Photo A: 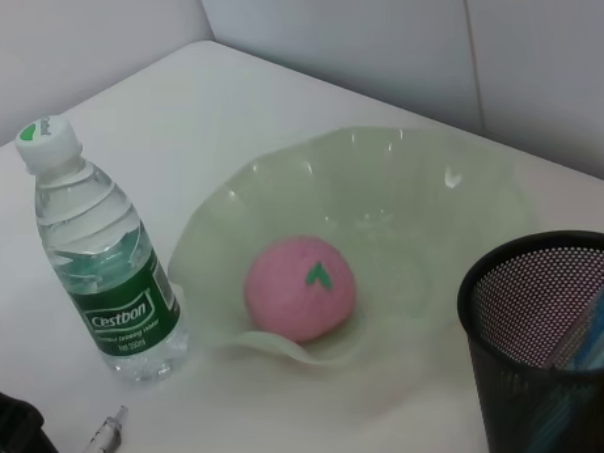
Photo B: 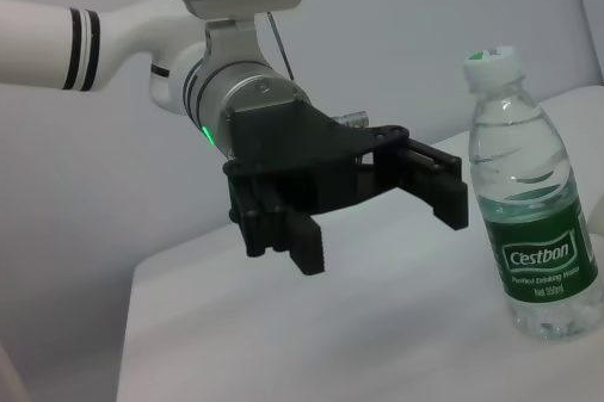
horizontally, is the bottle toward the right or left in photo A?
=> left
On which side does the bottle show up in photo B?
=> right
